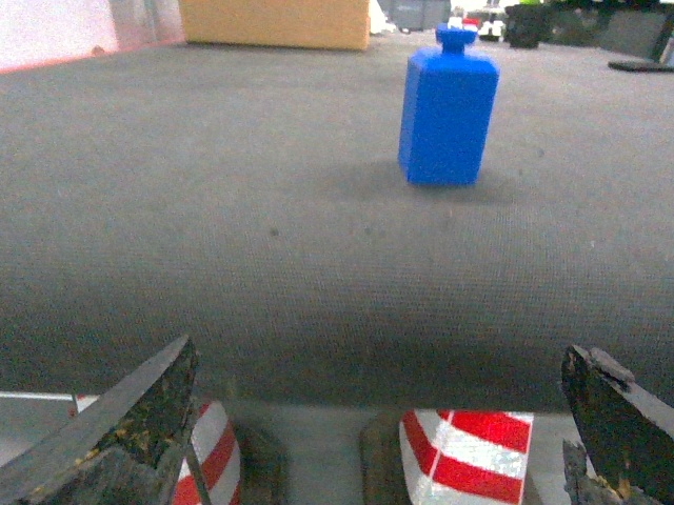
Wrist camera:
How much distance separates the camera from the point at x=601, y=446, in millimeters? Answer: about 85mm
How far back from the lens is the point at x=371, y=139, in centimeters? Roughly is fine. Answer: about 35cm
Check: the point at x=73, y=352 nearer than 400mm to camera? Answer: yes
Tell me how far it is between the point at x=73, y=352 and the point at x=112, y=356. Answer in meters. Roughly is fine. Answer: about 0.02m
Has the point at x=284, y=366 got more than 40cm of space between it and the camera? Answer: no
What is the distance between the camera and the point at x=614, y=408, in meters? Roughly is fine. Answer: about 0.08m
